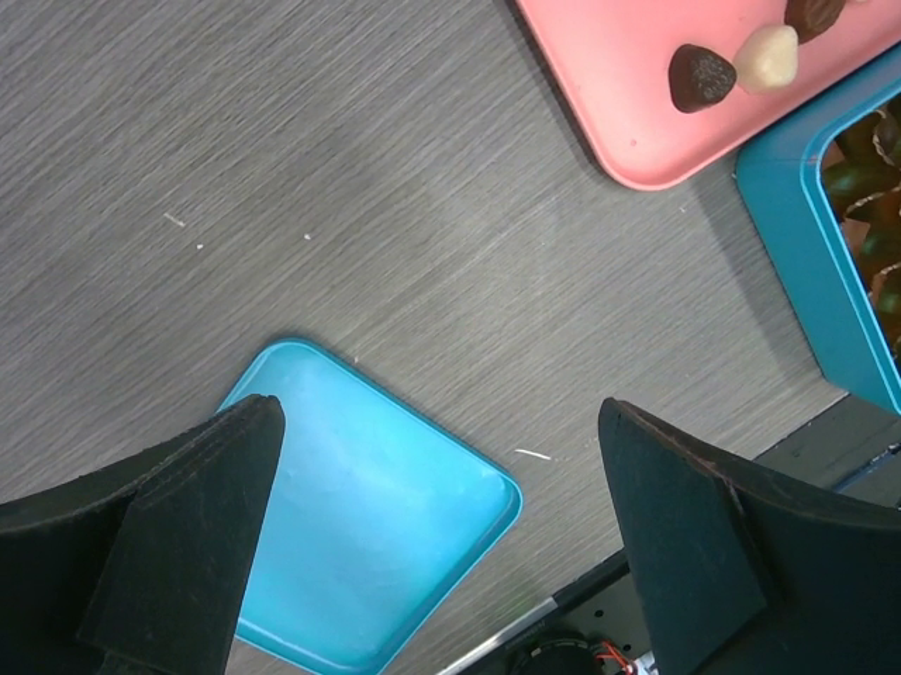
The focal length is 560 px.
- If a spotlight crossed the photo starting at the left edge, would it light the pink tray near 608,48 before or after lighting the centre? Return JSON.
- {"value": "after"}
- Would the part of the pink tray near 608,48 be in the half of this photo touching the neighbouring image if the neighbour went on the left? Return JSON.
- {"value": "no"}
